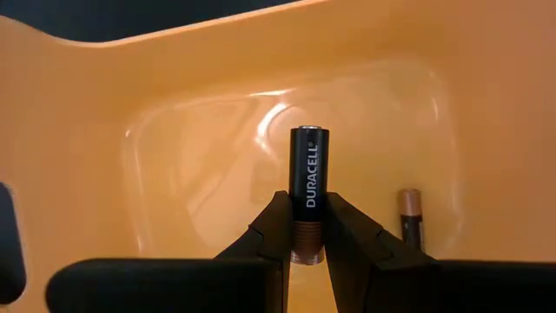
Not the length, the width: how wide is the black-and-copper Duracell battery at x=309, y=136?
Answer:
13 mm or so.
Give an estimate of the overall length of the black-and-copper Duracell battery at x=309, y=136.
Answer:
Maybe 49 mm.
What distance separates the black-and-copper Duracell battery at x=309, y=136 from the camera?
Answer:
Maybe 101 mm.
